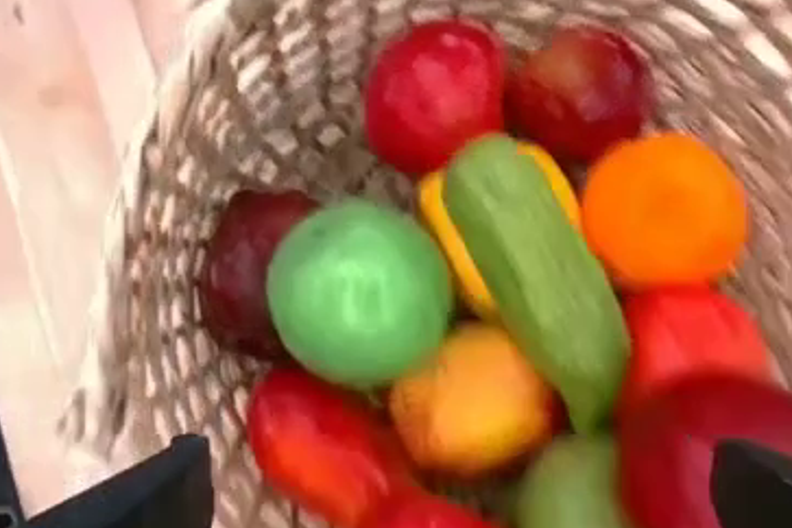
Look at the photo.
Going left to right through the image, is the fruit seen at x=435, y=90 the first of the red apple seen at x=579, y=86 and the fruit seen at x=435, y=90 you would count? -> yes
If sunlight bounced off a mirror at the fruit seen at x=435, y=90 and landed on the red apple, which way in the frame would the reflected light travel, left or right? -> right
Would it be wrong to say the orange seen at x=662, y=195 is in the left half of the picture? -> yes
